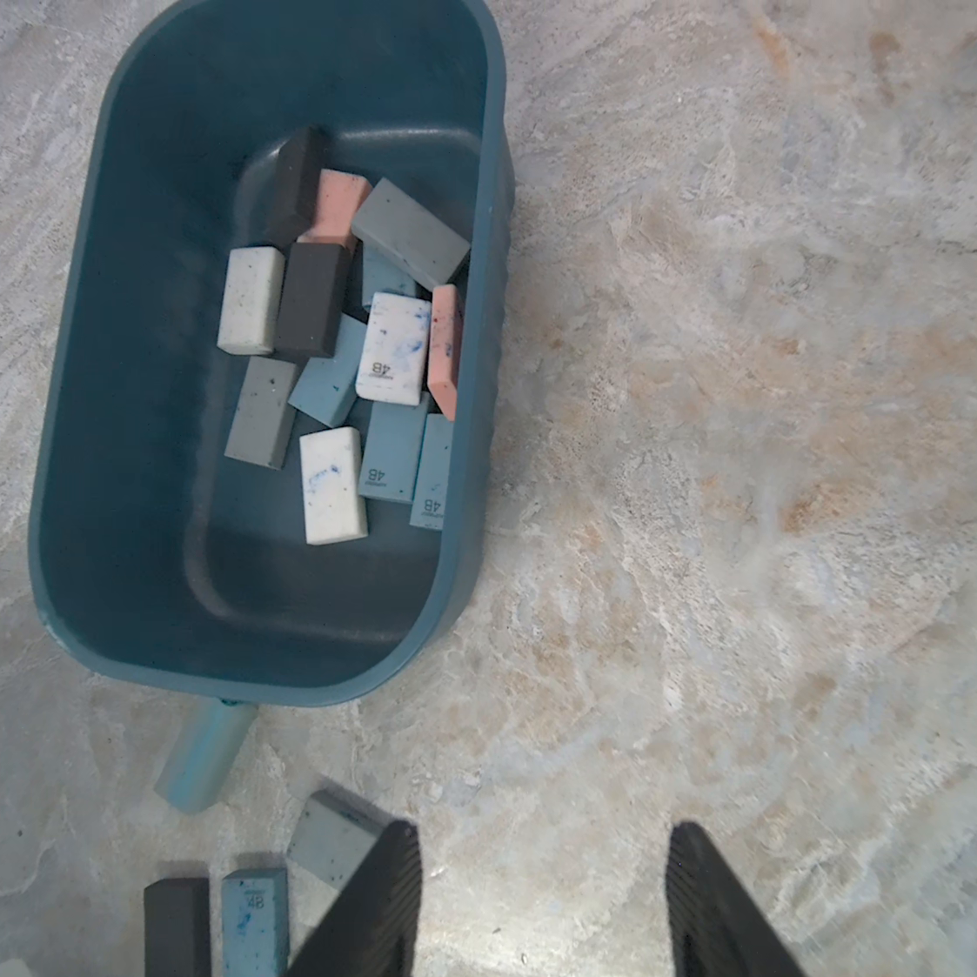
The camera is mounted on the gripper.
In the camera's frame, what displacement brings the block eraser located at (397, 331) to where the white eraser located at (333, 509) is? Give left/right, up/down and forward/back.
left: 2.7 cm, down: 6.8 cm and forward: 0.3 cm
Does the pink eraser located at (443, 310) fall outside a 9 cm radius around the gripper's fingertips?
yes
